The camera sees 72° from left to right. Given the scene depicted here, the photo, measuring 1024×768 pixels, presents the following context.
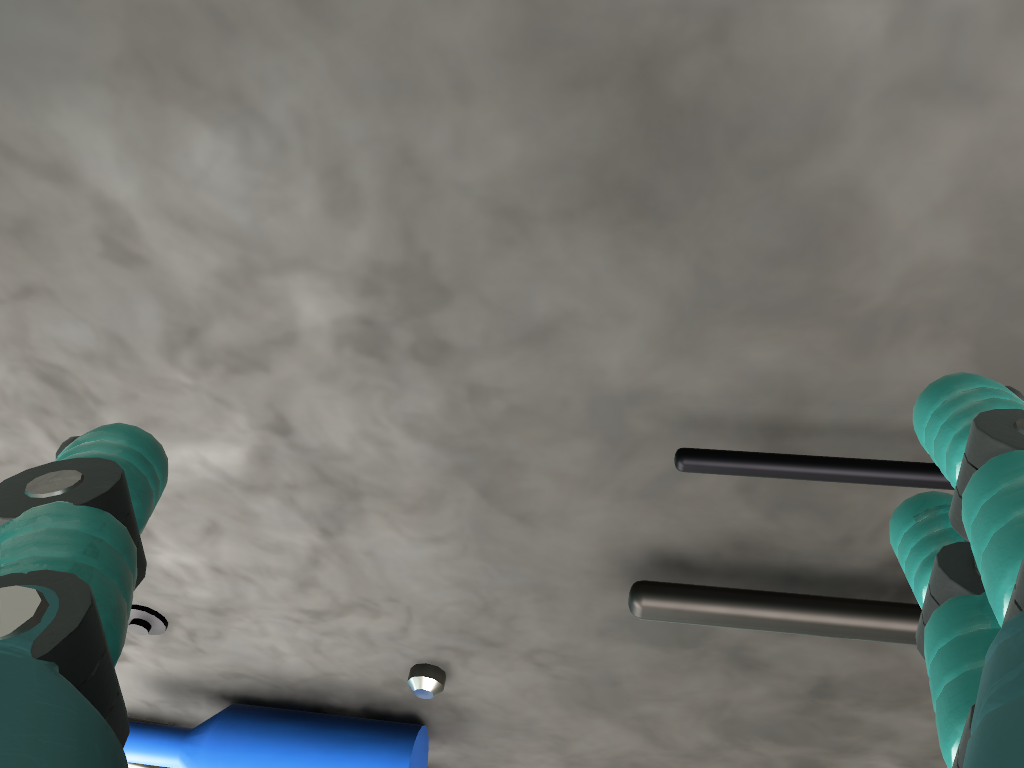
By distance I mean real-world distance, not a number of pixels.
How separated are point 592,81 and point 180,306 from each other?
17.0 cm

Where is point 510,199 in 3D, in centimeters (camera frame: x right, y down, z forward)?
(0.0, -5.7, 21.6)

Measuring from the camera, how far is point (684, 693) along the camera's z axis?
39.3 centimetres

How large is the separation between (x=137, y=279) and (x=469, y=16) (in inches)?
6.12

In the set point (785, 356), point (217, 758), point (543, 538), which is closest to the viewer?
point (785, 356)

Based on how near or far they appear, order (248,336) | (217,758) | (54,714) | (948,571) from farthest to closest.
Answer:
(217,758), (248,336), (948,571), (54,714)

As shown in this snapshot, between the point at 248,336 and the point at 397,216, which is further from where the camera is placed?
the point at 248,336

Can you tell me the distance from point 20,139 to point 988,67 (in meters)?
0.28

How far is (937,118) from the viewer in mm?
186

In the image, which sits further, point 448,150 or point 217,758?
point 217,758

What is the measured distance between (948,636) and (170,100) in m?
0.23

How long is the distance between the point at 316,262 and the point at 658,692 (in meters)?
0.30

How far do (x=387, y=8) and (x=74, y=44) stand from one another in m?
0.10

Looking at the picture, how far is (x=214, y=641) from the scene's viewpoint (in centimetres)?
42.7

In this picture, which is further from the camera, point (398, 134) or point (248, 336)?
point (248, 336)

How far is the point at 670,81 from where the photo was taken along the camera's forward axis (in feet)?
0.62

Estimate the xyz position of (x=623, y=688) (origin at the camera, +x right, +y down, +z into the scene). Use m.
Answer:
(0.063, 0.173, 0.398)

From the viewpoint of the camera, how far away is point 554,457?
11.26 inches

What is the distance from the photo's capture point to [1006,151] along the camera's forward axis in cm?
18.9

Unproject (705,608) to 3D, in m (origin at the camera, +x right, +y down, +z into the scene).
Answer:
(0.083, 0.096, 0.300)

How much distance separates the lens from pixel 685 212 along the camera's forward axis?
21.1 centimetres

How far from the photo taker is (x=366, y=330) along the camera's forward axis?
257 millimetres

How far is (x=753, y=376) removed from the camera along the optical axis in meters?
0.25
